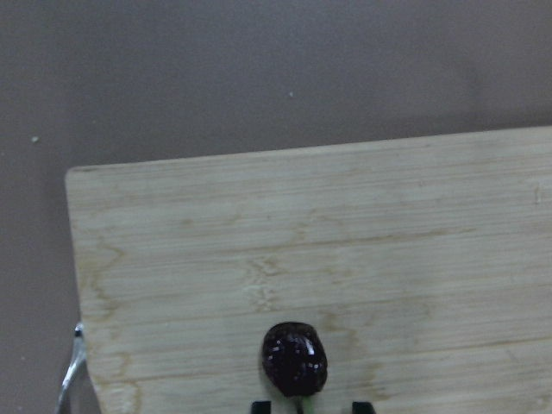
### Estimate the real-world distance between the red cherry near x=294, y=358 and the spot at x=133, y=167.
about 96 mm

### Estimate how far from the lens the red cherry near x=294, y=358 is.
about 151 mm

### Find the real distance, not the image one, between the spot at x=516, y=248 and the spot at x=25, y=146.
about 210 mm

